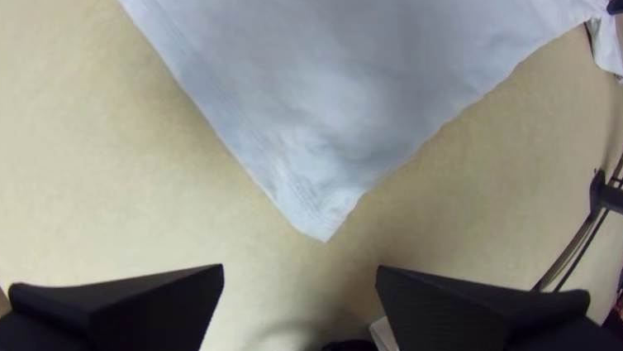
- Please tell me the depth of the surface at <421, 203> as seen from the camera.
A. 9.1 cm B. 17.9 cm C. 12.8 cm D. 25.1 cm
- B
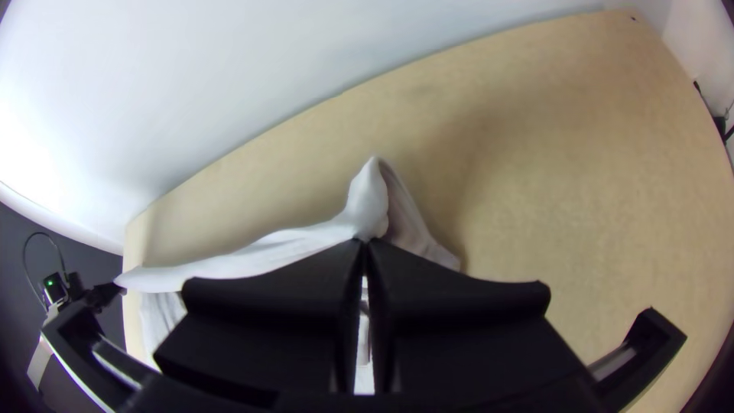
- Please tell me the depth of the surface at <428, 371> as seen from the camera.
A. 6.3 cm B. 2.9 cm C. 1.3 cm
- B
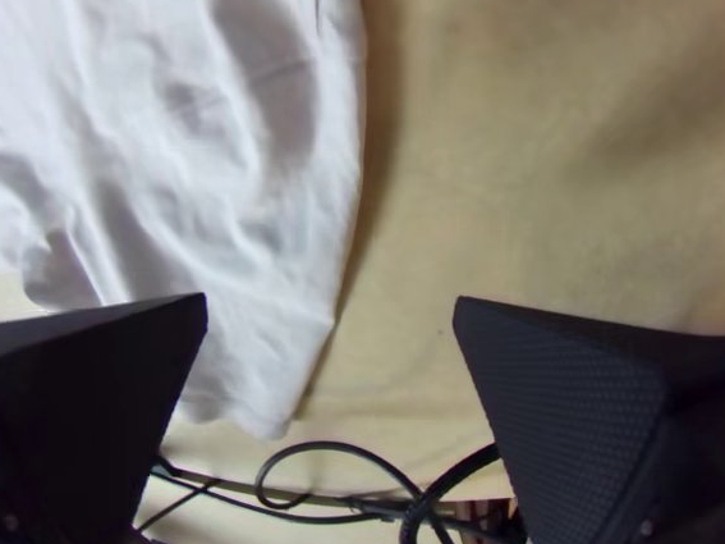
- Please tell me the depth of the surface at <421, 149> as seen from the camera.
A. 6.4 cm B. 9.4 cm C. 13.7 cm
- C
